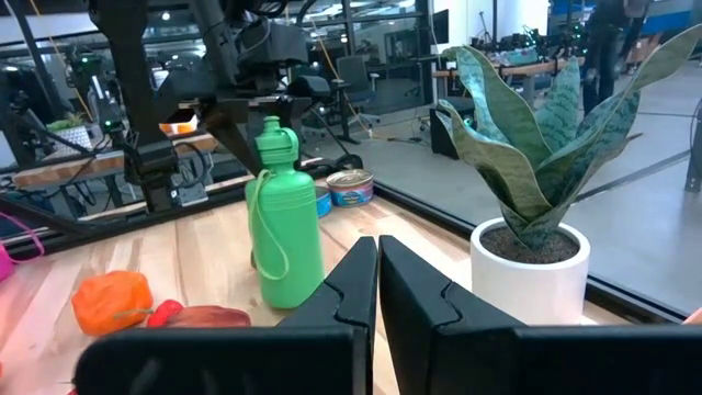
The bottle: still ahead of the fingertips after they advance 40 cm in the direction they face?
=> no
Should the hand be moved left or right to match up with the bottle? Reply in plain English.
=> Left!
